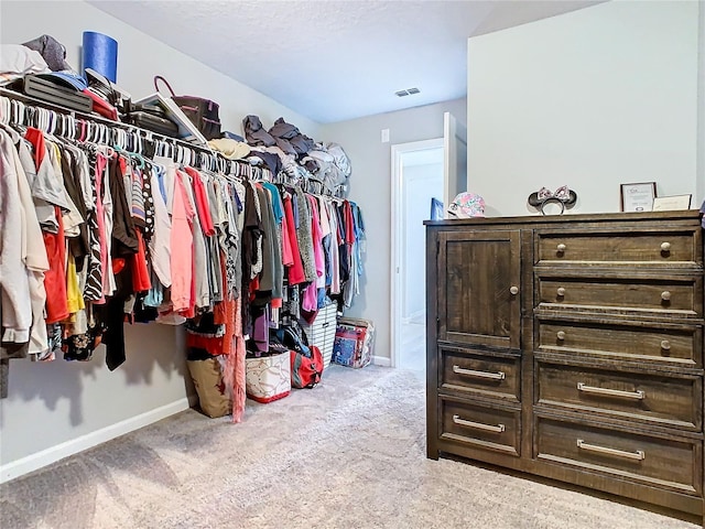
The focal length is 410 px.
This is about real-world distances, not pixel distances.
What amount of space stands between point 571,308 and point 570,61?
1410 mm

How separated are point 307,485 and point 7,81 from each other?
2.11m

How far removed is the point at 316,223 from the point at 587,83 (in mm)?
1903

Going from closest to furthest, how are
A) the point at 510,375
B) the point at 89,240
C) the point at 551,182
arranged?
the point at 89,240, the point at 510,375, the point at 551,182

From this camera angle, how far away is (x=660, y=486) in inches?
65.8

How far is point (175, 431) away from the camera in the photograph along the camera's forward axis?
8.02ft

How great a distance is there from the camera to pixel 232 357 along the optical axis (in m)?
2.58

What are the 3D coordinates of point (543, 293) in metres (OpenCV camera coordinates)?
(0.88, 0.13, 1.89)

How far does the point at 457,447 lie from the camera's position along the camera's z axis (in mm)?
2074

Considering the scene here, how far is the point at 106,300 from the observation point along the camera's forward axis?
1738 mm

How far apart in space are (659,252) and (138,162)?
2.30 m

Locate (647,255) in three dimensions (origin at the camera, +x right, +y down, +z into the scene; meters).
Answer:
(1.22, -0.04, 1.69)

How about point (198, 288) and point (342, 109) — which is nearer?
point (198, 288)

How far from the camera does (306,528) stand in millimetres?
1576

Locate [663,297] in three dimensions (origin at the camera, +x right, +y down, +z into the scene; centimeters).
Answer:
(126, 13, 166)

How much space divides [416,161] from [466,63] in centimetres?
156

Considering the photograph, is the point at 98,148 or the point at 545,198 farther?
the point at 545,198

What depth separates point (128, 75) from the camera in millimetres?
2420

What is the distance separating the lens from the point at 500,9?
88.3 inches

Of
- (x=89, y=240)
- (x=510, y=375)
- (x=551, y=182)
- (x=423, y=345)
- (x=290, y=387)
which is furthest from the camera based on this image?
(x=423, y=345)

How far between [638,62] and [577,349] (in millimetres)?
1532

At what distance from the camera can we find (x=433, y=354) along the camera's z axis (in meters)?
2.12
